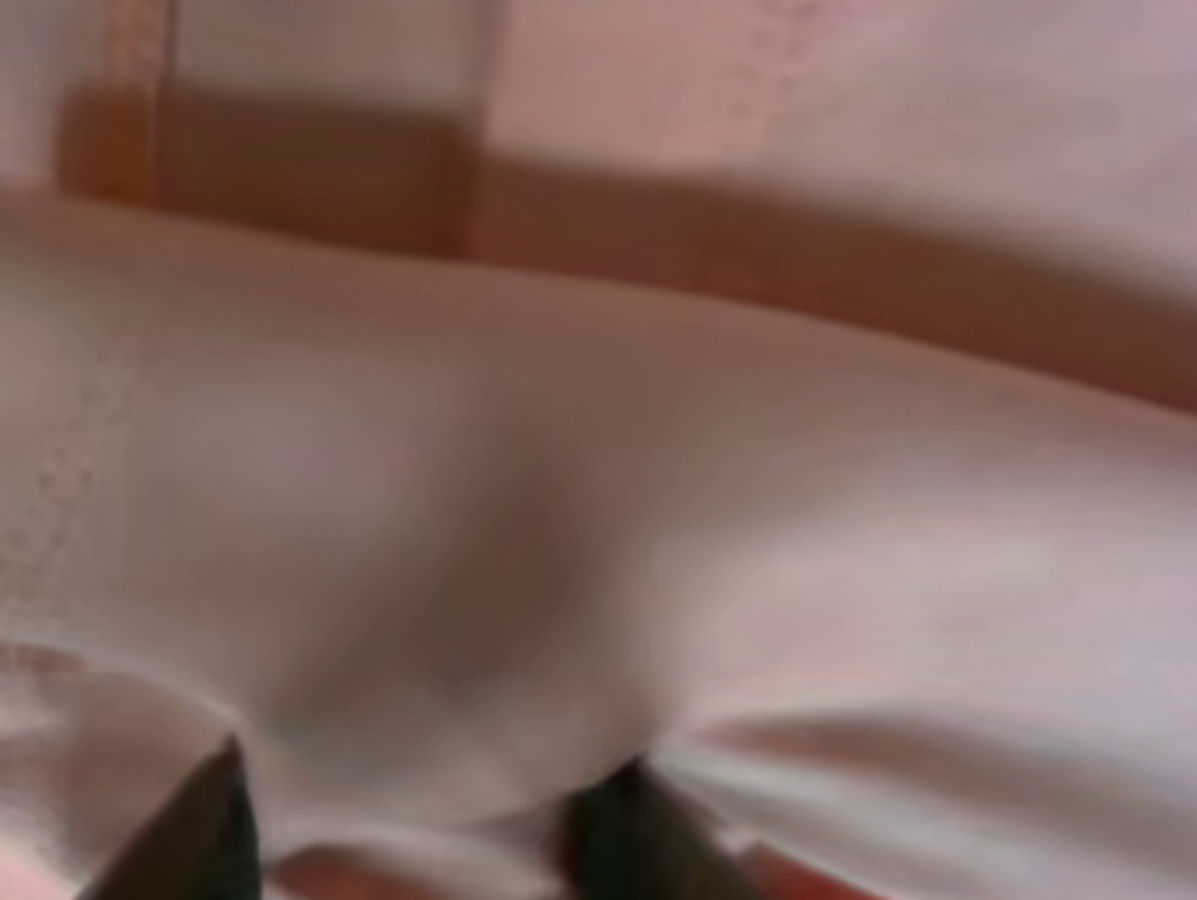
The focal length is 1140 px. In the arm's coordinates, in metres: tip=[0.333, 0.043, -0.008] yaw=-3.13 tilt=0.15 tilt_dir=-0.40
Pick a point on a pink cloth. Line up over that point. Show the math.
Pink cloth: at (1013, 541)
Going straight down, the gripper lands at: (420, 809)
Error right in the picture ~ 0.041 m
Error up in the picture ~ 0.030 m
Picture right, in the arm's axes = (cos(yaw), sin(yaw)) = (cos(-3.13), sin(-3.13)) = (-1.000, -0.012)
Picture up, in the arm's axes = (-sin(yaw), cos(yaw)) = (0.012, -1.000)
Move = error right * picture right + error up * picture up = 0.041 * (-1.000, -0.012) + 0.030 * (0.012, -1.000) = (-0.041, -0.030) m
Goal = tip + move = (0.333, 0.043) + (-0.041, -0.030) = (0.292, 0.013) m
Length of the move = sqrt((-0.041)**2 + (-0.030)**2) = 0.051 m
Lined up to begin with (within 0.02 m)? 0.051 >= 0.02, so no
